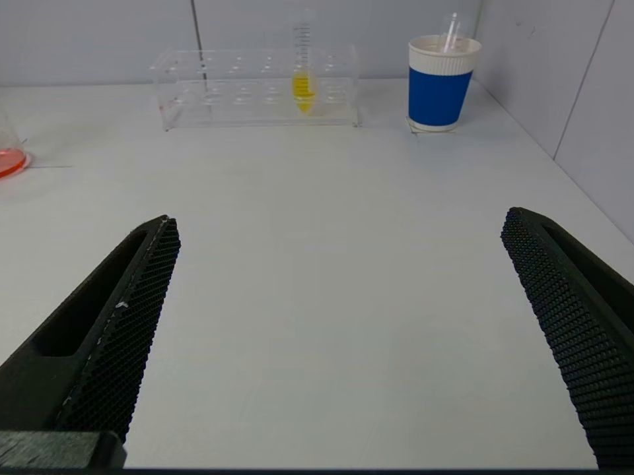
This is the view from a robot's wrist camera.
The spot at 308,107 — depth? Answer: 20.6 inches
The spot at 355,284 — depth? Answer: 12.1 inches
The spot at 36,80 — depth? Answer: 25.9 inches
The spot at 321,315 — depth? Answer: 11.2 inches
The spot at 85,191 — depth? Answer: 16.1 inches
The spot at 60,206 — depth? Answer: 15.4 inches
